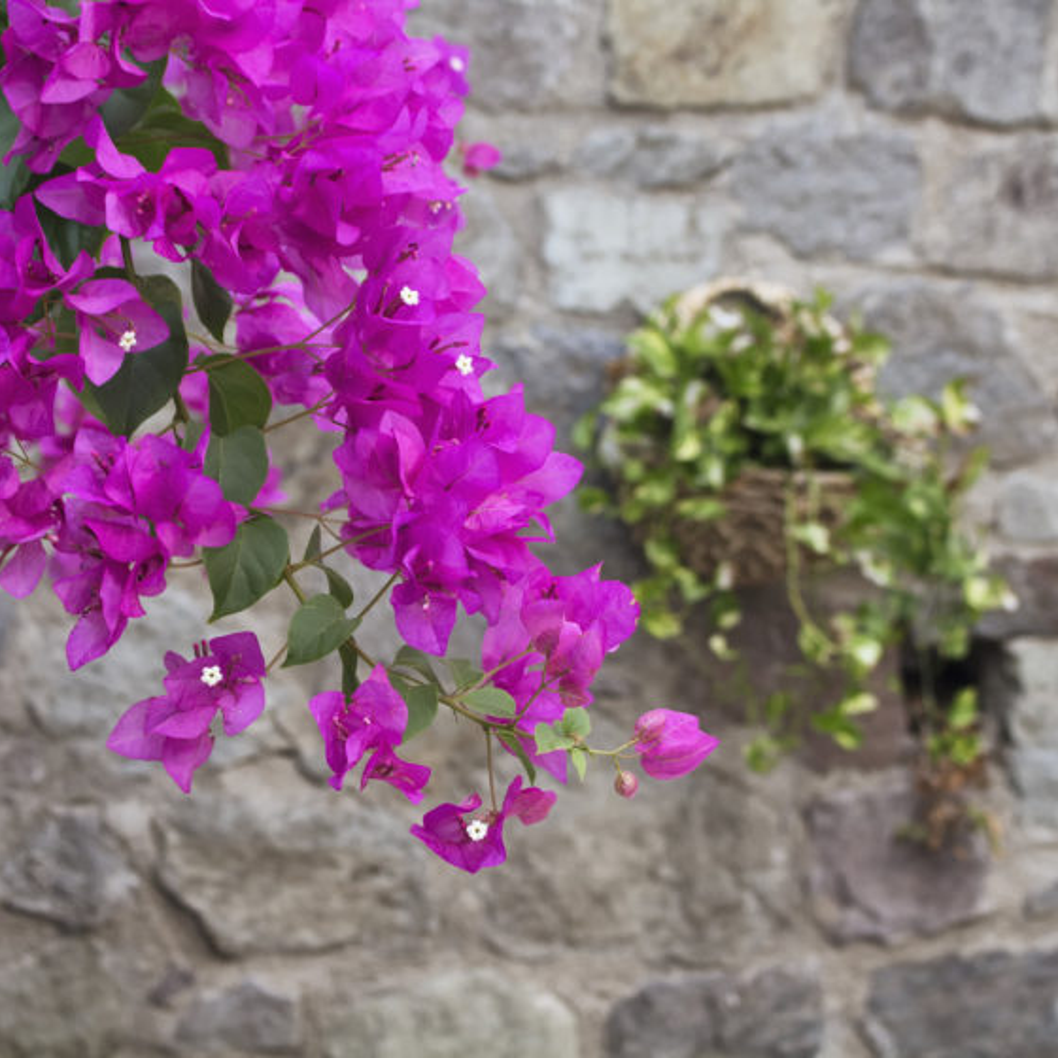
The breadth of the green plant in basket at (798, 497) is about 0.35 m.
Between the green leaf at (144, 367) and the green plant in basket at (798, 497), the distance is 0.98 m.
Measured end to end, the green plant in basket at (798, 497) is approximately 0.50 m.
